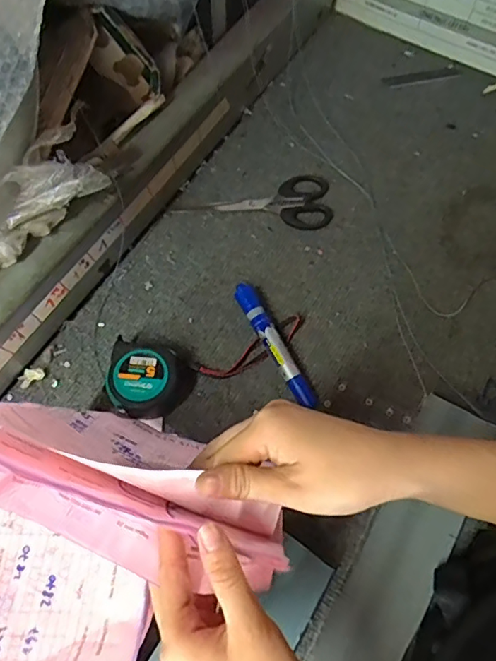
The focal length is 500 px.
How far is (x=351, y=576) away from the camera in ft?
1.343

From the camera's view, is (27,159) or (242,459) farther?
(27,159)

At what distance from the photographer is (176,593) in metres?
0.283

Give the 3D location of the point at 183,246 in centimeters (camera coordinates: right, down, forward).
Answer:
(-7.0, -9.0, 53.6)

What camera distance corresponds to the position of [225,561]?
0.882ft

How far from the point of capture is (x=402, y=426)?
466 millimetres

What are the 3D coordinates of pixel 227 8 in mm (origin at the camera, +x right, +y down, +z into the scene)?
(-22, -347, 530)

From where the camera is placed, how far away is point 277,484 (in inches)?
11.08

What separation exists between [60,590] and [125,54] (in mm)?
484

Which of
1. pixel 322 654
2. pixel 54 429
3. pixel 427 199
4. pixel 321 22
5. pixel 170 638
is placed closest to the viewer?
pixel 170 638

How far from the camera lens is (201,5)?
515 millimetres

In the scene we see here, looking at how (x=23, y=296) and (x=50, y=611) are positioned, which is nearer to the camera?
(x=50, y=611)

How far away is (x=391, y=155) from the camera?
0.598m

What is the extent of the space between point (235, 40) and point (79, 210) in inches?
9.96

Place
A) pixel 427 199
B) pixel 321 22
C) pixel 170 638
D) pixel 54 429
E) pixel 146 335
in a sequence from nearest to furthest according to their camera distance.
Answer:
pixel 170 638, pixel 54 429, pixel 146 335, pixel 427 199, pixel 321 22

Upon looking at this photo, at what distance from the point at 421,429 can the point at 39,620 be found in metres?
0.347

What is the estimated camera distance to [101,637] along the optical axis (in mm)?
362

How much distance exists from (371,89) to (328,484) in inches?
21.66

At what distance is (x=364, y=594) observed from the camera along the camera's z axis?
40.1 cm

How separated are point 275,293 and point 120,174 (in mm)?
190

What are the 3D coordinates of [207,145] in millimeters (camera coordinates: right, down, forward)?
(-47, -214, 571)

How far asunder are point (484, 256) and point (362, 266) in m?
0.133
